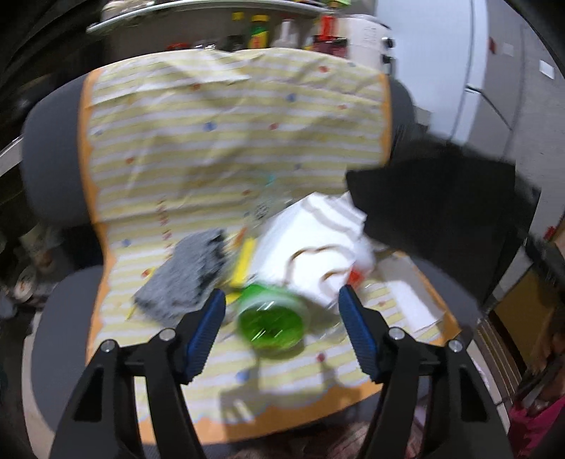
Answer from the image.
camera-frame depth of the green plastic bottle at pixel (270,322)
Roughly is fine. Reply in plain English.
Its depth is about 186 mm.
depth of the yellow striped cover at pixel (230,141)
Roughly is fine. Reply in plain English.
Its depth is about 302 mm.
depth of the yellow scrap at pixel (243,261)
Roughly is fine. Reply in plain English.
Its depth is about 201 mm.
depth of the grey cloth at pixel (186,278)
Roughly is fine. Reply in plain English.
Its depth is about 224 mm.
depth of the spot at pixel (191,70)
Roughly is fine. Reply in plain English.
Its depth is about 232 mm.
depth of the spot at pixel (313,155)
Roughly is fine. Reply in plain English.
Its depth is about 357 mm.
